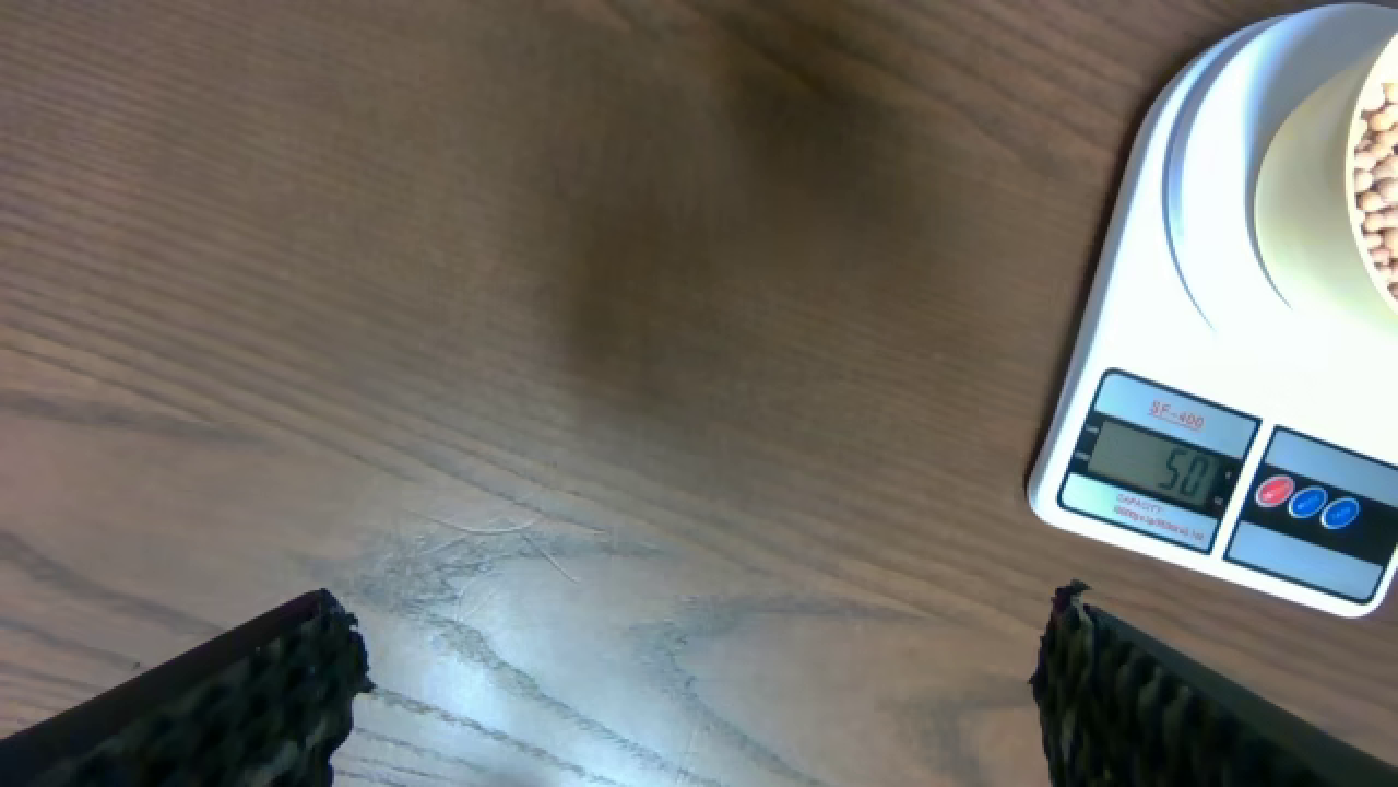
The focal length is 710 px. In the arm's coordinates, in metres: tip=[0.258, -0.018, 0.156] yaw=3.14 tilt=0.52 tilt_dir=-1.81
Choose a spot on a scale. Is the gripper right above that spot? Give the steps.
Scale: at (1215, 462)
Going straight down, the gripper lands at: (641, 507)
Error right in the picture ≈ 0.215 m
Error up in the picture ≈ 0.018 m
Picture right, in the arm's axes = (cos(yaw), sin(yaw)) = (cos(3.14), sin(3.14)) = (-1.000, 0.002)
Picture up, in the arm's axes = (-sin(yaw), cos(yaw)) = (-0.002, -1.000)
Move = error right × picture right + error up × picture up = 0.215 × (-1.000, 0.002) + 0.018 × (-0.002, -1.000) = (-0.215, -0.018) m
Goal = tip + move = (0.258, -0.018) + (-0.215, -0.018) = (0.043, -0.036) m
Length of the move = √((-0.215)² + (-0.018)²) = 0.216 m
Lined up (within 0.02 m)? 0.216 ≥ 0.02, so no
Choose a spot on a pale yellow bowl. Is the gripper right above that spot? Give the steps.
Pale yellow bowl: at (1318, 263)
Going straight down, the gripper lands at: (641, 507)
Error right in the picture ≈ 0.217 m
Error up in the picture ≈ 0.085 m
Picture right, in the arm's axes = (cos(yaw), sin(yaw)) = (cos(3.14), sin(3.14)) = (-1.000, 0.002)
Picture up, in the arm's axes = (-sin(yaw), cos(yaw)) = (-0.002, -1.000)
Move = error right × picture right + error up × picture up = 0.217 × (-1.000, 0.002) + 0.085 × (-0.002, -1.000) = (-0.217, -0.085) m
Goal = tip + move = (0.258, -0.018) + (-0.217, -0.085) = (0.041, -0.103) m
Length of the move = √((-0.217)² + (-0.085)²) = 0.233 m
Lined up (within 0.02 m)? 0.233 ≥ 0.02, so no
